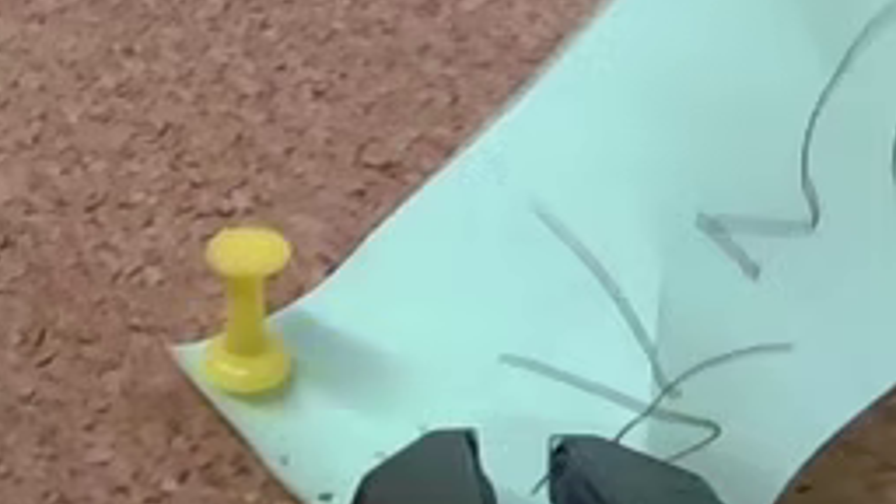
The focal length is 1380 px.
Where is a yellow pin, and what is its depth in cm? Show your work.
Position in the image: (246, 306)
Endpoints: (248, 229), (248, 397)
Span in the image = 397 - 229 = 168 px
Actual span ≈ 1.4 cm
Depth = focal length · actual span / span in the image = 1380 · 1.4 / 168 = 11.5 cm
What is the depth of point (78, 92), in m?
0.141
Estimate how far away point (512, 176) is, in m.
0.129
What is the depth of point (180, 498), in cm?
11.0
